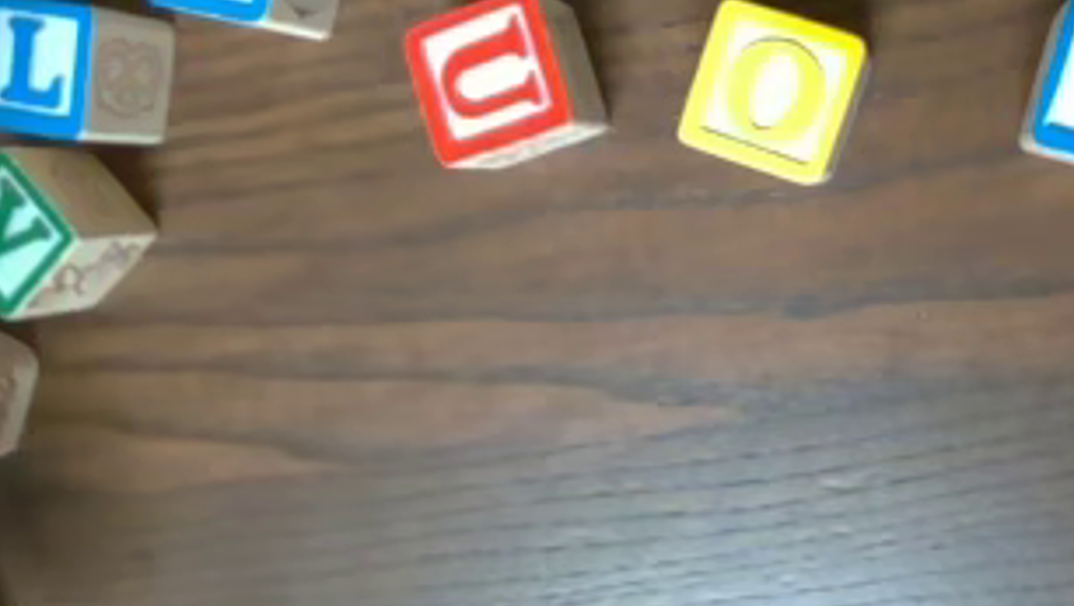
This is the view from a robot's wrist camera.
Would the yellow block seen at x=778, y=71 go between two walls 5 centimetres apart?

Yes

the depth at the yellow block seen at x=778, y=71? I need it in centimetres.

Roughly 22.0 centimetres

